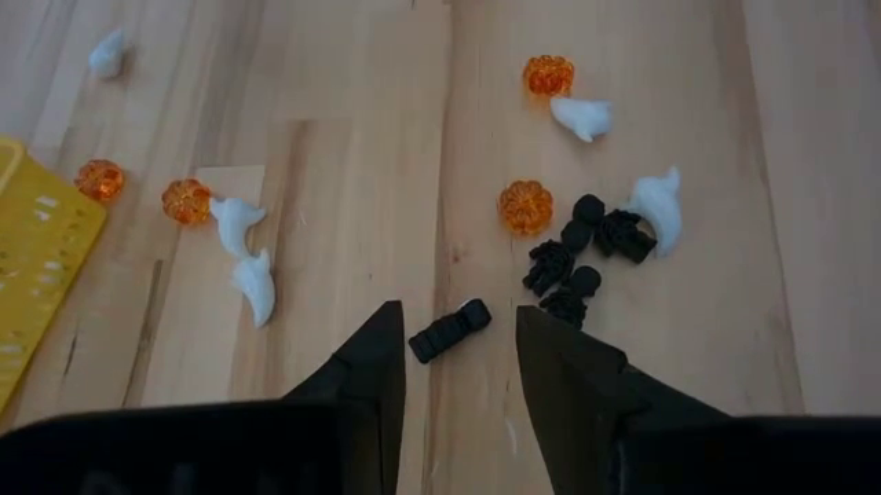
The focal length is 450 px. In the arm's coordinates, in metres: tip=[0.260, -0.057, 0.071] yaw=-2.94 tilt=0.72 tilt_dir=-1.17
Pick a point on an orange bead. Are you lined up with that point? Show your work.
Orange bead: pixel (525, 200)
Going straight down, the gripper lands at: (500, 363)
Offset right in the picture ≈ 0.014 m
Offset up in the picture ≈ 0.065 m
Picture right, in the arm's axes = (cos(yaw), sin(yaw)) = (cos(-2.94), sin(-2.94)) = (-0.980, -0.200)
Picture up, in the arm's axes = (-sin(yaw), cos(yaw)) = (0.200, -0.980)
Move = offset right × picture right + offset up × picture up = 0.014 × (-0.980, -0.200) + 0.065 × (0.200, -0.980) = (-0.001, -0.067) m
Target = tip + move = (0.260, -0.057) + (-0.001, -0.067) = (0.259, -0.124) m
Distance to move = √((-0.001)² + (-0.067)²) = 0.067 m
Lined up (within 0.02 m)? 0.067 ≥ 0.02, so no
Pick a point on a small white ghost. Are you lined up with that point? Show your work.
Small white ghost: pixel (582, 116)
Going straight down, the gripper lands at: (500, 363)
Offset right in the picture ≈ 0.041 m
Offset up in the picture ≈ 0.101 m
Picture right, in the arm's axes = (cos(yaw), sin(yaw)) = (cos(-2.94), sin(-2.94)) = (-0.980, -0.200)
Picture up, in the arm's axes = (-sin(yaw), cos(yaw)) = (0.200, -0.980)
Move = offset right × picture right + offset up × picture up = 0.041 × (-0.980, -0.200) + 0.101 × (0.200, -0.980) = (-0.020, -0.107) m
Target = tip + move = (0.260, -0.057) + (-0.020, -0.107) = (0.240, -0.164) m
Distance to move = √((-0.020)² + (-0.107)²) = 0.109 m
Lined up (within 0.02 m)? 0.109 ≥ 0.02, so no
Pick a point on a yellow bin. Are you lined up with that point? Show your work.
Yellow bin: pixel (50, 217)
Going straight down, the gripper lands at: (500, 363)
Offset right in the picture ≈ -0.205 m
Offset up in the picture ≈ 0.065 m
Picture right, in the arm's axes = (cos(yaw), sin(yaw)) = (cos(-2.94), sin(-2.94)) = (-0.980, -0.200)
Picture up, in the arm's axes = (-sin(yaw), cos(yaw)) = (0.200, -0.980)
Move = offset right × picture right + offset up × picture up = -0.205 × (-0.980, -0.200) + 0.065 × (0.200, -0.980) = (0.214, -0.023) m
Target = tip + move = (0.260, -0.057) + (0.214, -0.023) = (0.474, -0.080) m
Distance to move = √(0.214² + (-0.023)²) = 0.215 m
Lined up (within 0.02 m)? 0.215 ≥ 0.02, so no
